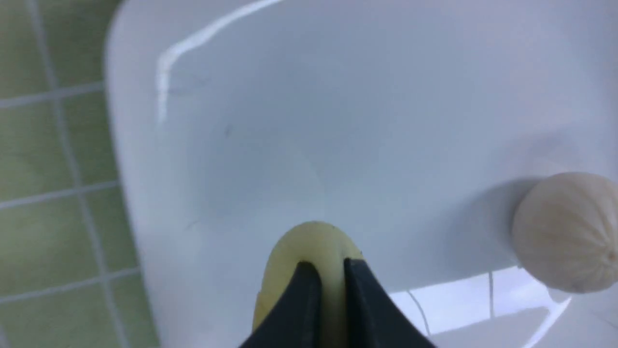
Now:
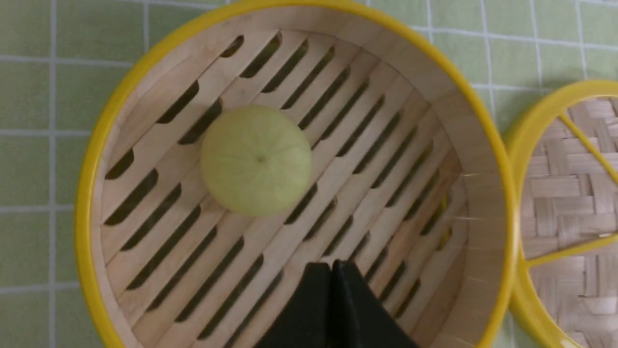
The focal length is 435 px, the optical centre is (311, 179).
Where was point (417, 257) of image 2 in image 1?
out of view
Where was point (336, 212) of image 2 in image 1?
out of view
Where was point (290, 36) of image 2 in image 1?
out of view
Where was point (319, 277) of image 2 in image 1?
on the gripper
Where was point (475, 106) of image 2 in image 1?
out of view
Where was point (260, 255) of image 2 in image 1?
out of view
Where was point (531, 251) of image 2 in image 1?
out of view
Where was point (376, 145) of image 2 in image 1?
out of view
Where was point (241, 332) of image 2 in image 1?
out of view
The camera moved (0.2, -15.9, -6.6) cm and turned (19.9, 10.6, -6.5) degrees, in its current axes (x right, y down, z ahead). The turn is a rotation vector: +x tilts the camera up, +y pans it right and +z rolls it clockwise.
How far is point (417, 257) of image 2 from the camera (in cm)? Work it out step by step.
Match in image 1: out of view, so can't triangulate
Estimated depth ≈ 26.7 cm
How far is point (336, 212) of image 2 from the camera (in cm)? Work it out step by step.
Match in image 1: out of view, so can't triangulate
Estimated depth ≈ 25.6 cm
